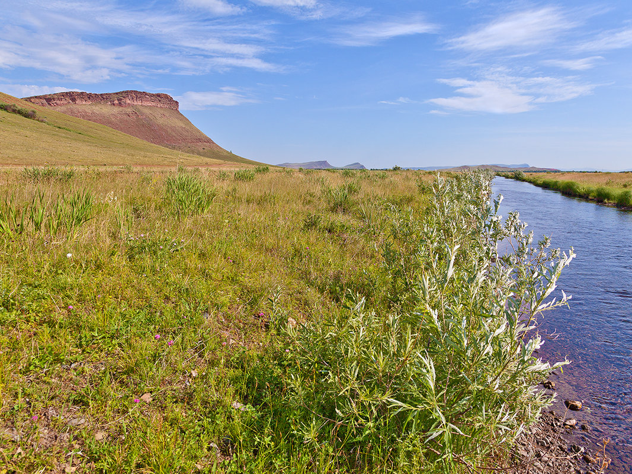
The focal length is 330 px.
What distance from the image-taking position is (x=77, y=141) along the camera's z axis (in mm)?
58712

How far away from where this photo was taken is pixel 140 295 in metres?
3.63

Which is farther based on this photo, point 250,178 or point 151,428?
point 250,178

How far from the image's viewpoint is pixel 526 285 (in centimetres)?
231

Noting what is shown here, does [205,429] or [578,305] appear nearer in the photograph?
[205,429]

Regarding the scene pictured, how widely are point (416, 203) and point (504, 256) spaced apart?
9267 mm

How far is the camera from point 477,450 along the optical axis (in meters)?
2.03

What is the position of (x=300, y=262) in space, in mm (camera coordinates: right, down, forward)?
(-246, 412, 5298)

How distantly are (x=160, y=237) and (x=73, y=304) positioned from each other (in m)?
1.68

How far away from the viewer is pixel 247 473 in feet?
6.78

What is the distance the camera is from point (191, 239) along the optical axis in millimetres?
5247

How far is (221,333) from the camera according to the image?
3427 mm

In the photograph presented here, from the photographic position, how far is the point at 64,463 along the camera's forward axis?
6.67 ft

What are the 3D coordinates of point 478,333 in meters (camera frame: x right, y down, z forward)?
(1.03, 0.60, 2.04)

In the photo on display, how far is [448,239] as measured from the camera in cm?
416

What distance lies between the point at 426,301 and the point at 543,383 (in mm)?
2636

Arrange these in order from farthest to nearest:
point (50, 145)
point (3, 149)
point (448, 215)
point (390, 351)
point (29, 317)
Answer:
point (50, 145) → point (3, 149) → point (448, 215) → point (29, 317) → point (390, 351)

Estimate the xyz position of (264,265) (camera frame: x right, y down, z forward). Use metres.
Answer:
(-0.75, 0.43, 4.92)

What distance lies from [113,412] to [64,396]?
0.38 m

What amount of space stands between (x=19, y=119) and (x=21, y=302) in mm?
78503

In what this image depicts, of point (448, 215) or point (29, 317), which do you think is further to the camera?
point (448, 215)

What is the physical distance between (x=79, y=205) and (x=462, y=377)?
5420mm

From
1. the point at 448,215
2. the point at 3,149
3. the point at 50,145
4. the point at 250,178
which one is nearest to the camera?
the point at 448,215
